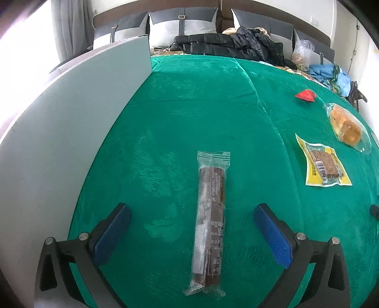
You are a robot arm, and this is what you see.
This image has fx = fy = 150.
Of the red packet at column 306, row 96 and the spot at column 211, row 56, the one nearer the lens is the red packet at column 306, row 96.
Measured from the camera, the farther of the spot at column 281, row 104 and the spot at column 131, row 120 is the spot at column 281, row 104.
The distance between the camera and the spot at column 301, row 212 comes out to 10.2 cm.
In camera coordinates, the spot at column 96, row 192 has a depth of 11.5 cm.
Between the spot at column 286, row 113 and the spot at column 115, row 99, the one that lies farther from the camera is the spot at column 286, row 113.
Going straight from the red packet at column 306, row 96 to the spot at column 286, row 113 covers 9.8 cm.
